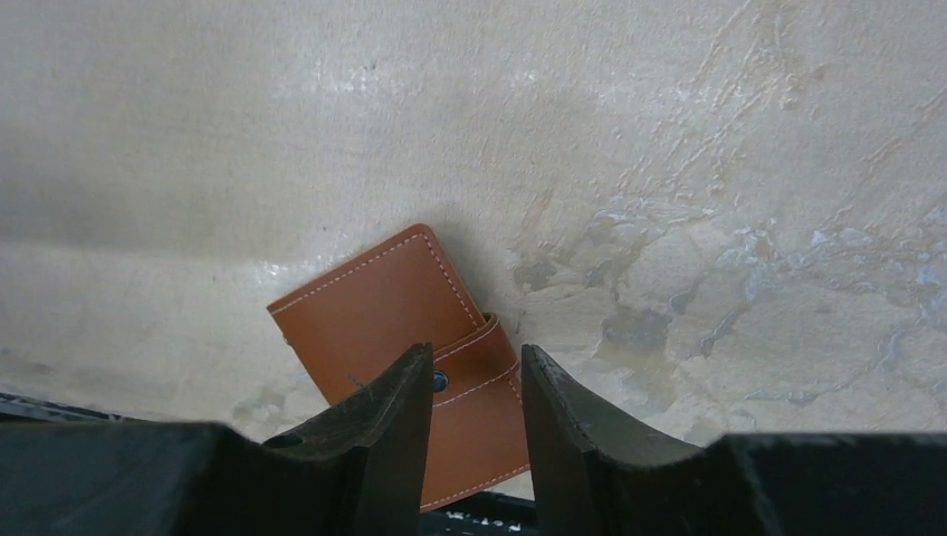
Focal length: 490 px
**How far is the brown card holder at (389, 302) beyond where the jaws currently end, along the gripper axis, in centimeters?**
About 3.1 centimeters along the axis.

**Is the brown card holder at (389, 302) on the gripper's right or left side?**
Easy: left.

